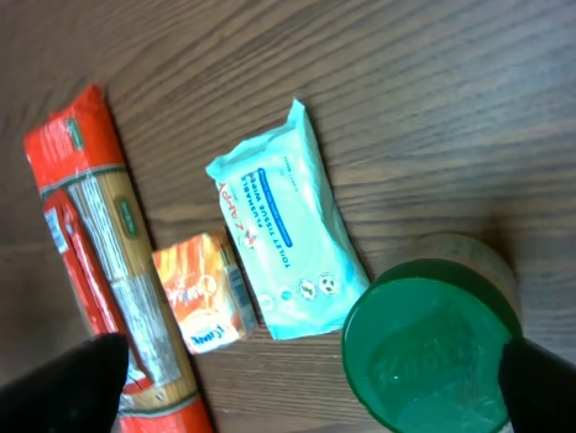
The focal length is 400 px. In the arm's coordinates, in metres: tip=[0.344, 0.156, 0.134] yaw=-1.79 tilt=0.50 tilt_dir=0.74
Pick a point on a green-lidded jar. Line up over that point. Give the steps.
Green-lidded jar: pixel (435, 317)
Where the gripper would land: (381, 282)
Gap right in the image ~ 0.020 m
Gap up in the image ~ -0.010 m
Image right, in the arm's axes = (cos(yaw), sin(yaw)) = (cos(-1.79), sin(-1.79)) = (-0.217, -0.976)
Image up, in the arm's axes = (-sin(yaw), cos(yaw)) = (0.976, -0.217)
Move = gap right * image right + gap up * image up = 0.020 * (-0.217, -0.976) + (-0.010) * (0.976, -0.217) = (-0.014, -0.017) m
New position = tip + move = (0.344, 0.156) + (-0.014, -0.017) = (0.330, 0.139) m
Length of the move = sqrt((-0.014)**2 + (-0.017)**2) = 0.022 m
Lined up to begin with (within 0.02 m)? 0.022 >= 0.02, so no
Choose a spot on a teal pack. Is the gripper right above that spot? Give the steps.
Teal pack: pixel (309, 280)
Where the gripper would land: (381, 282)
Gap right in the image ~ -0.060 m
Gap up in the image ~ -0.027 m
Image right, in the arm's axes = (cos(yaw), sin(yaw)) = (cos(-1.79), sin(-1.79)) = (-0.217, -0.976)
Image up, in the arm's axes = (-sin(yaw), cos(yaw)) = (0.976, -0.217)
Move = gap right * image right + gap up * image up = -0.060 * (-0.217, -0.976) + (-0.027) * (0.976, -0.217) = (-0.013, 0.064) m
New position = tip + move = (0.344, 0.156) + (-0.013, 0.064) = (0.331, 0.220) m
Length of the move = sqrt((-0.013)**2 + 0.064**2) = 0.065 m
Lined up (within 0.02 m)? 0.065 >= 0.02, so no
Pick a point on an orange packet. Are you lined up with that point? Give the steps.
Orange packet: pixel (199, 271)
Where the gripper would land: (381, 282)
Gap right in the image ~ -0.136 m
Gap up in the image ~ -0.030 m, ignoring height (the point only appears above the landing spot because of the viewpoint)
Image right, in the arm's axes = (cos(yaw), sin(yaw)) = (cos(-1.79), sin(-1.79)) = (-0.217, -0.976)
Image up, in the arm's axes = (-sin(yaw), cos(yaw)) = (0.976, -0.217)
Move = gap right * image right + gap up * image up = -0.136 * (-0.217, -0.976) + (-0.030) * (0.976, -0.217) = (0.000, 0.139) m
New position = tip + move = (0.344, 0.156) + (0.000, 0.139) = (0.344, 0.295) m
Length of the move = sqrt(0.000**2 + 0.139**2) = 0.139 m
Lined up (within 0.02 m)? 0.139 >= 0.02, so no
